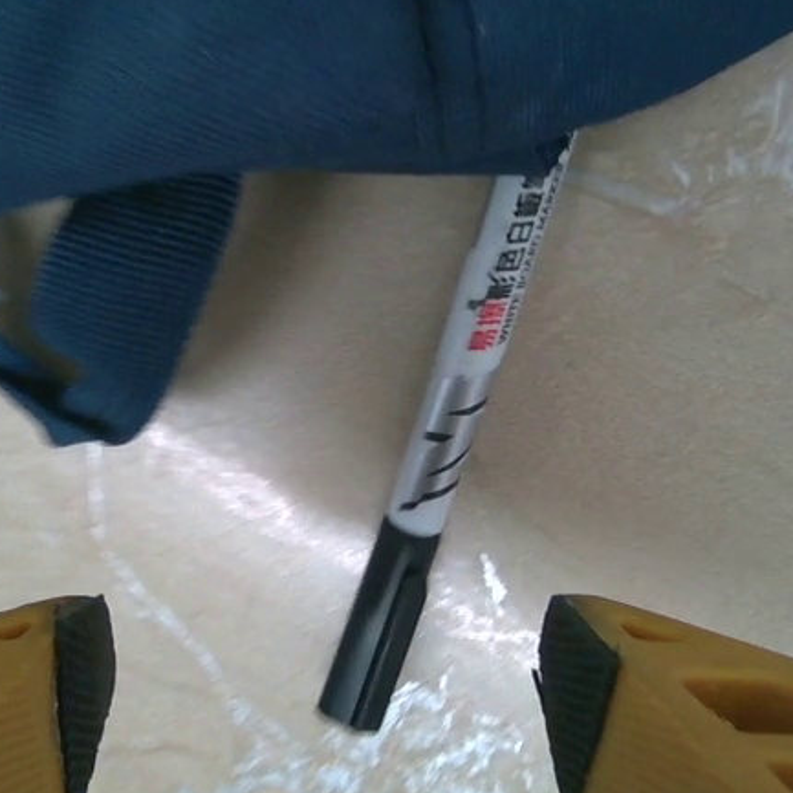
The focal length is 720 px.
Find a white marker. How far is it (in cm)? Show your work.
Position in the image: (460, 429)
Endpoints: (347, 725), (530, 178)
Size in the image = √((530 - 347)² + (725 - 178)²) = 577 px
True size ≈ 9.9 cm
Depth = focal length × true size / size in the image = 720 × 9.9 / 577 = 12.4 cm
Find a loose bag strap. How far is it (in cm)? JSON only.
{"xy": [114, 321], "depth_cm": 10.9}
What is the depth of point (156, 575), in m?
0.148
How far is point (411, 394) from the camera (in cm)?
12.8
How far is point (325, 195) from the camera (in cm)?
12.7
